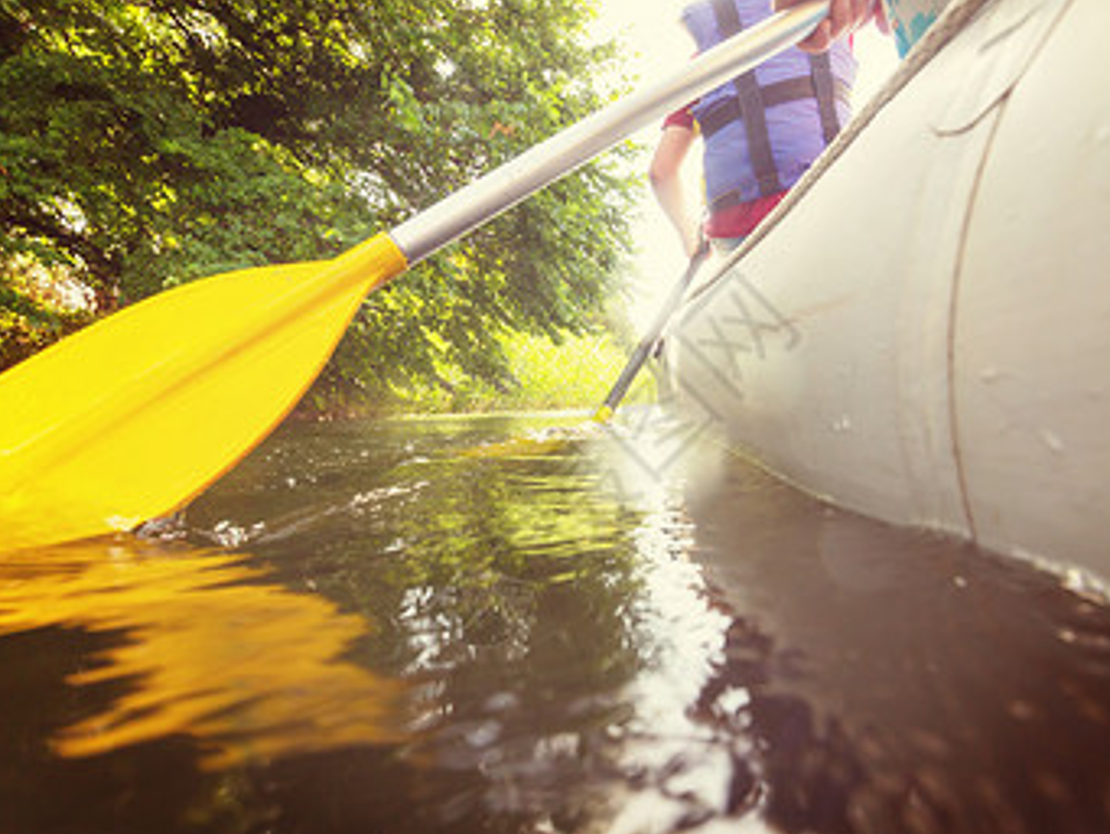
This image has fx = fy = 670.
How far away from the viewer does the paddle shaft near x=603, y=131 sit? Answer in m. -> About 0.750 m.
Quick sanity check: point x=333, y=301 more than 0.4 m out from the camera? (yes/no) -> Yes.
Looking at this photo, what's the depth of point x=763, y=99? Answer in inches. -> About 40.3 in.
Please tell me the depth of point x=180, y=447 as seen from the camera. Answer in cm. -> About 60.7 cm.
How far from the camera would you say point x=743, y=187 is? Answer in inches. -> About 41.3 in.
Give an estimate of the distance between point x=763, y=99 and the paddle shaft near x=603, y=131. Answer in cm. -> About 41.0 cm.
